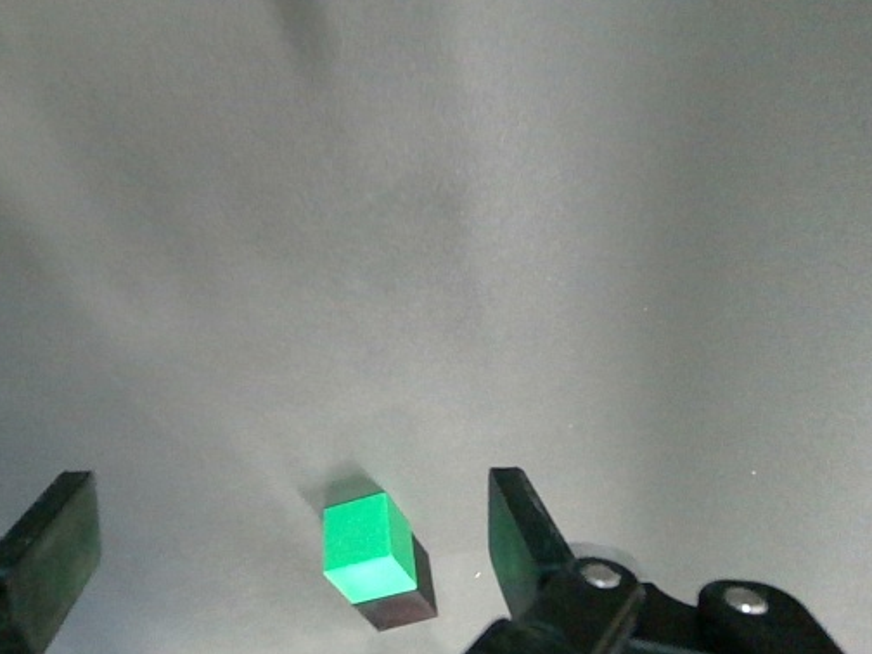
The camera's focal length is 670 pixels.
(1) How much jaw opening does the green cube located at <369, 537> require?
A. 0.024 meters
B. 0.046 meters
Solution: B.
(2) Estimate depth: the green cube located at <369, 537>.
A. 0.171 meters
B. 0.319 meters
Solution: B.
